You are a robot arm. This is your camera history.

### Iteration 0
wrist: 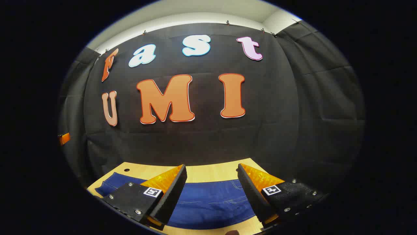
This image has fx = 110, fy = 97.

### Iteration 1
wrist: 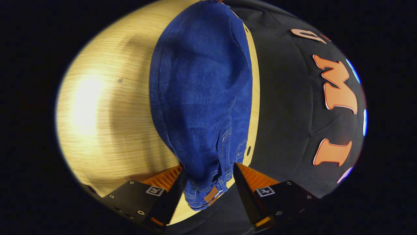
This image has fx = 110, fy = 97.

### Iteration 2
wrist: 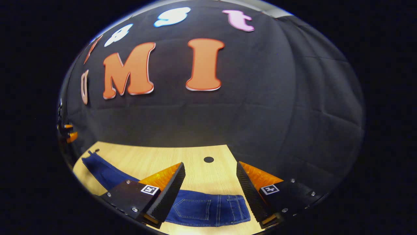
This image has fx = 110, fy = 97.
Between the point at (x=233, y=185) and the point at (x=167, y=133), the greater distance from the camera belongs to the point at (x=167, y=133).
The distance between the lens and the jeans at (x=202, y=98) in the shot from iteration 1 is 11 centimetres.
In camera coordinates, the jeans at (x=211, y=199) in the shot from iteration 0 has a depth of 31 centimetres.
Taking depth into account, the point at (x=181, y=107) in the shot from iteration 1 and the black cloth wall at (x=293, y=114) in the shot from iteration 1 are 51 centimetres apart.
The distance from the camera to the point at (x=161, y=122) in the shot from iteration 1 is 9 centimetres.
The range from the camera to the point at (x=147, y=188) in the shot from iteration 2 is 6 centimetres.
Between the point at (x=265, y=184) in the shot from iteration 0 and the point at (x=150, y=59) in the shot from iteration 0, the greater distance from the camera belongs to the point at (x=150, y=59) in the shot from iteration 0.
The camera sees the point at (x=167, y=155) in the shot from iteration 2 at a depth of 52 centimetres.
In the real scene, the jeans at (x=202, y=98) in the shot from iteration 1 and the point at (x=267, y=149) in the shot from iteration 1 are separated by 52 centimetres, point to point.
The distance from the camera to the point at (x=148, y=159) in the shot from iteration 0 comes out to 60 centimetres.
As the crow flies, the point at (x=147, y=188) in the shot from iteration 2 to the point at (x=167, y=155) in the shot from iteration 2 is 52 centimetres.
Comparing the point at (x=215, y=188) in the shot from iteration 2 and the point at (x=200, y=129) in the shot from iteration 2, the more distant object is the point at (x=200, y=129) in the shot from iteration 2.
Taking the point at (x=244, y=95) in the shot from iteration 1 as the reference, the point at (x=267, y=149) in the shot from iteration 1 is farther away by 22 centimetres.
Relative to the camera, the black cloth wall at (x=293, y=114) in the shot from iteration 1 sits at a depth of 38 centimetres.
